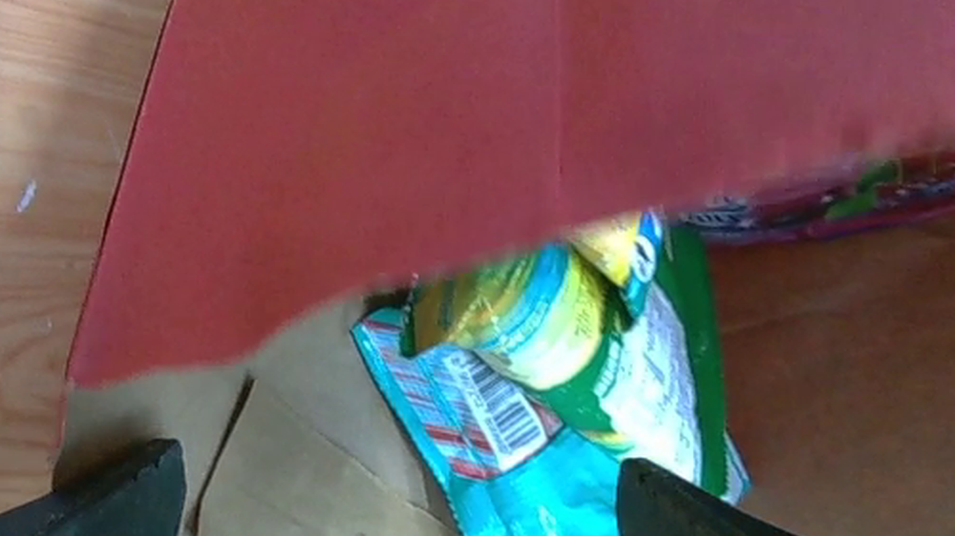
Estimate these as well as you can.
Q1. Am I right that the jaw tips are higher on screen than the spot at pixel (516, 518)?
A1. yes

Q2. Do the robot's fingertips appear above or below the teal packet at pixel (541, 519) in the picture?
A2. above

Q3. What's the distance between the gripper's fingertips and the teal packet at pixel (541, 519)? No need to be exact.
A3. 8 cm

